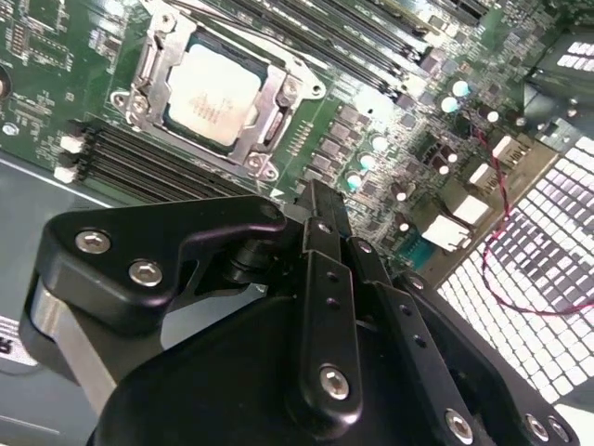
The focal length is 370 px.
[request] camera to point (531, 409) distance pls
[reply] 3.2 in
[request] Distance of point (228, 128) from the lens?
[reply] 8.1 in
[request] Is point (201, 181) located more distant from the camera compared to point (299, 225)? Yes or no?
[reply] yes
